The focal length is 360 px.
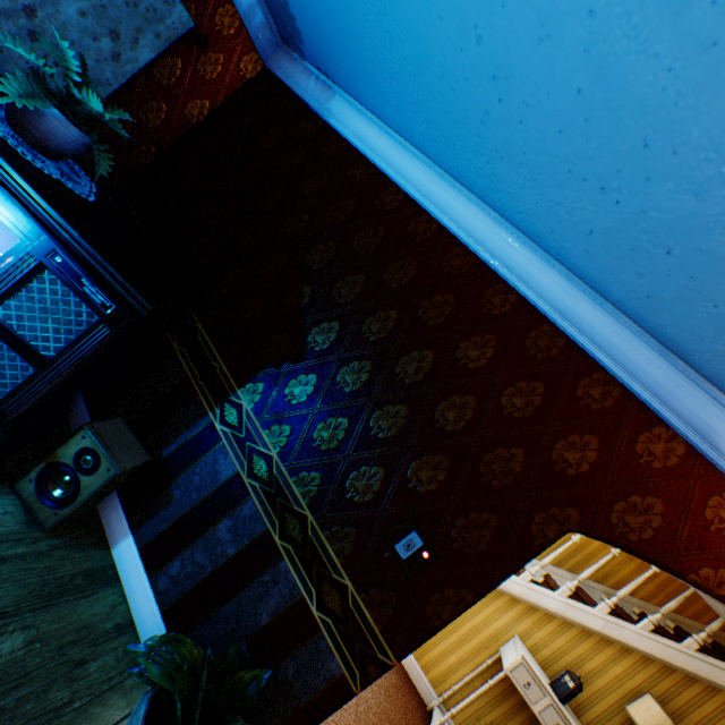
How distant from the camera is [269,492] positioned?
2.18 metres

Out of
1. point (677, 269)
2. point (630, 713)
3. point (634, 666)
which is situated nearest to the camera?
point (677, 269)

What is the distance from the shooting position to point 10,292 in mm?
1728

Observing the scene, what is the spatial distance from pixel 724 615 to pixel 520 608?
6.27 ft

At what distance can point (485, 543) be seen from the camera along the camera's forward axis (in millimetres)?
1807

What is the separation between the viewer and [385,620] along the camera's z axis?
1.83 meters

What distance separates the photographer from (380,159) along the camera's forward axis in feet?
8.62

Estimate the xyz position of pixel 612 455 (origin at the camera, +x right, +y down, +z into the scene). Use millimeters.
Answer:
(1220, 456, 1771)

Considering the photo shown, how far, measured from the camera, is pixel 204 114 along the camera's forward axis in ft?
11.0

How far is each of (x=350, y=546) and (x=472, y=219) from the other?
6.75 ft

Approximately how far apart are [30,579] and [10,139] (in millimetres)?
2158

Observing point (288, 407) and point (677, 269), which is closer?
point (677, 269)

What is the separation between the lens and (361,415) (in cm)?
216

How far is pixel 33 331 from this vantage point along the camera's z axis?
180 cm

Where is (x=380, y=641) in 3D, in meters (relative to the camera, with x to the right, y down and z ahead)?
(0.09, 1.39, 1.81)

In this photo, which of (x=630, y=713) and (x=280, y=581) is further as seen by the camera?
(x=630, y=713)

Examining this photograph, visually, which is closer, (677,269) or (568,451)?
(677,269)

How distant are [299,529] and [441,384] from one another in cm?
116

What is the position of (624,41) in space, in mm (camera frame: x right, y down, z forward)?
(744, -911, 1028)

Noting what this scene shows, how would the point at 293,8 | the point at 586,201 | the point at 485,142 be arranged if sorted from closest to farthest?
1. the point at 586,201
2. the point at 485,142
3. the point at 293,8

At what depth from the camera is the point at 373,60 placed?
2.17 meters

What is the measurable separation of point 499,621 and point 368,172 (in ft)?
16.7

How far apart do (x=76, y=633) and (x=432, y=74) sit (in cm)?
338
